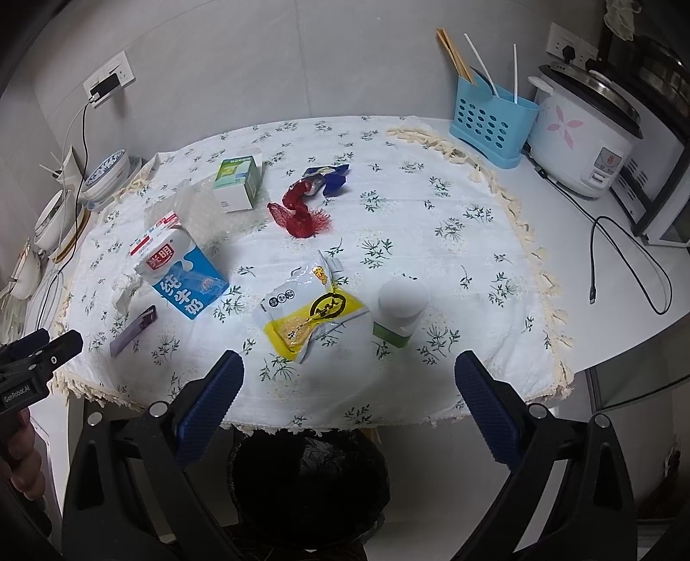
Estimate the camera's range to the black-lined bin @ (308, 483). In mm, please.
The black-lined bin @ (308, 483) sits about 501 mm away.
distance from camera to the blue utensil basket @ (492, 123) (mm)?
Estimated at 364 mm.
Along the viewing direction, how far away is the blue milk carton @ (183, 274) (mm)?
I'd estimate 234 mm.
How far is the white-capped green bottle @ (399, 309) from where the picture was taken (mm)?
That's 203 mm.
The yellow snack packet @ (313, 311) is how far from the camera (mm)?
Estimated at 266 mm.
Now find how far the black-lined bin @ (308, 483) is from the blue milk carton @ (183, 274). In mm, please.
Around 567 mm, point to point.
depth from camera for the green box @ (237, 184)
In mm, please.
Maybe 309 mm.
